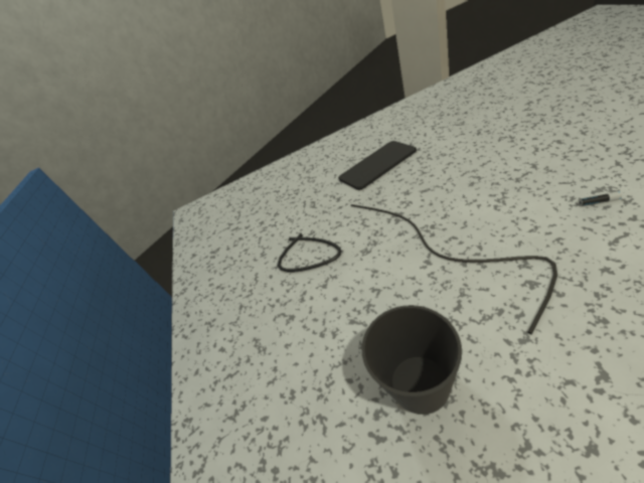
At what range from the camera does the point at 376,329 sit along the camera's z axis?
1.043 feet

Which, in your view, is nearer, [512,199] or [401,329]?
[401,329]

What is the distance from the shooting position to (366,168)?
0.649 m

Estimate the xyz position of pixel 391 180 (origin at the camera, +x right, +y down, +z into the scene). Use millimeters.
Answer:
(131, -114, 608)

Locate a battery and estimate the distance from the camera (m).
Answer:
[600, 198], 0.421 m

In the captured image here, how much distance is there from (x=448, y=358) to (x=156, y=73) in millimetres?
2700

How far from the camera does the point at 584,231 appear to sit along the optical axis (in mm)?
404

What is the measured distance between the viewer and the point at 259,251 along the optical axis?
581 millimetres

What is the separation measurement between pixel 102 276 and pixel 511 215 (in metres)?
0.775

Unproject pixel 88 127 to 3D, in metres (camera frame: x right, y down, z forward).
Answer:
(-1.467, -0.716, 2.042)

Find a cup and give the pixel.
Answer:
[413, 356]

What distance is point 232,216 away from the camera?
0.693 m

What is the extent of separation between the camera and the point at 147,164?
7.758 ft

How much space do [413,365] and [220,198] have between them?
0.587 m

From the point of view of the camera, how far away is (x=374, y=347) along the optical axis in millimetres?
318

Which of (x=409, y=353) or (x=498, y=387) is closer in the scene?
(x=498, y=387)

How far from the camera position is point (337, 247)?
51.4cm

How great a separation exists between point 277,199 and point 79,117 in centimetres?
202.9

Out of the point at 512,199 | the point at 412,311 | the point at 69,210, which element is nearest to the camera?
the point at 412,311
